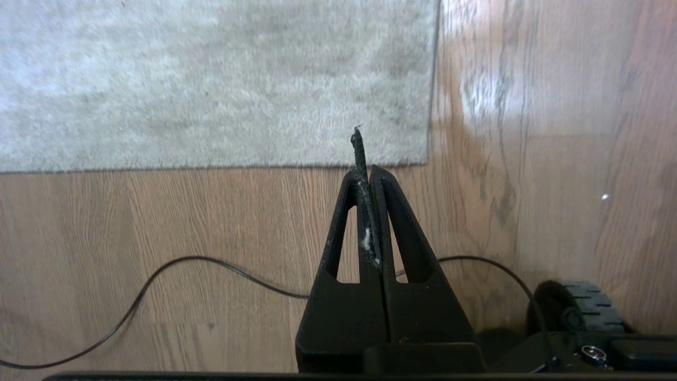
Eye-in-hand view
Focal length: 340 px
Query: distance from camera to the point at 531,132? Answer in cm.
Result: 52.5
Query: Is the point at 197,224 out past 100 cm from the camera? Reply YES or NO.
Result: NO
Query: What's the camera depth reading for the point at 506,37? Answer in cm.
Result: 49.6
